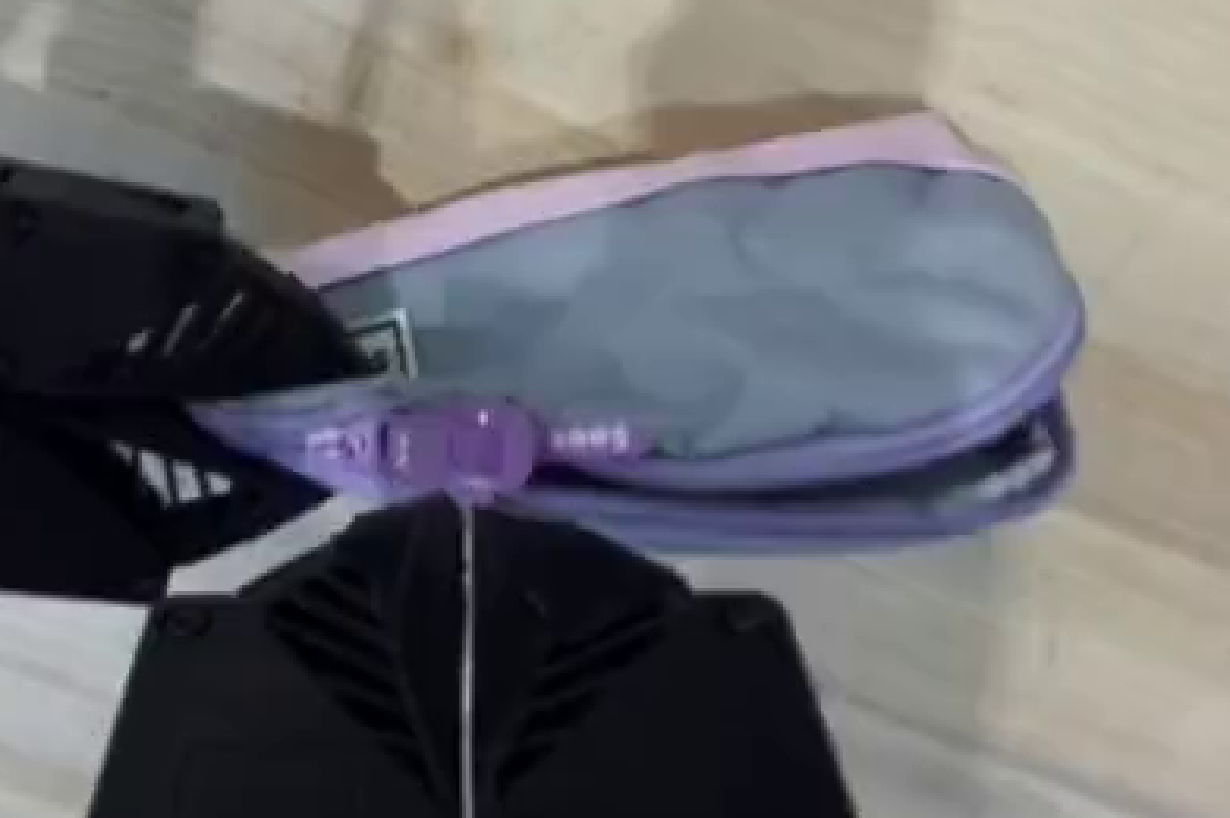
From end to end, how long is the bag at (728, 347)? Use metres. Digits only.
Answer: 0.180
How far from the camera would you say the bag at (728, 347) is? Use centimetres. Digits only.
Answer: 24.8
